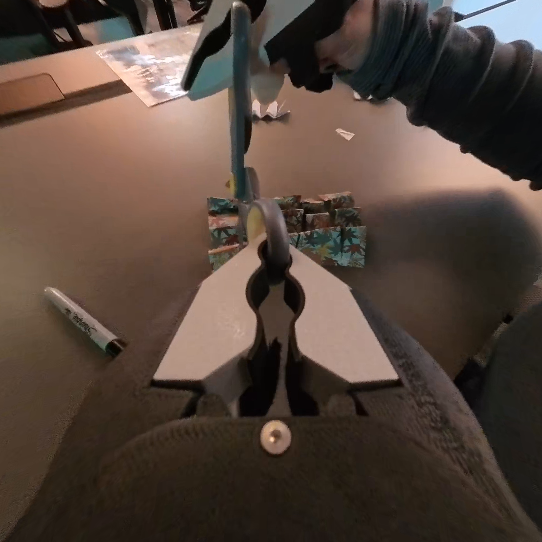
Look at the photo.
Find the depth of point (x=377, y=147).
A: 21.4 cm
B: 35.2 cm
B
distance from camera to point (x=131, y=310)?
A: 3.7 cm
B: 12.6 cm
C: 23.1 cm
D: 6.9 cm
C
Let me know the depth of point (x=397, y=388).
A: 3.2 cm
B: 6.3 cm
B
